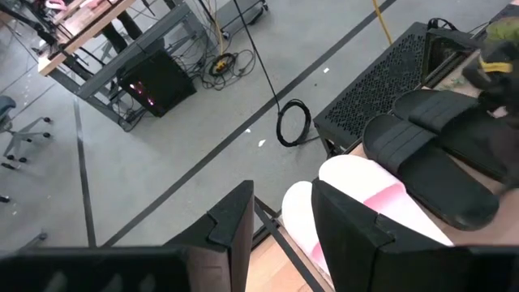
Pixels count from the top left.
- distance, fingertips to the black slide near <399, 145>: 39 centimetres
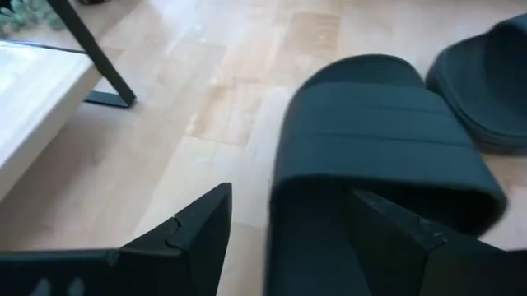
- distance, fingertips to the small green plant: 34 centimetres
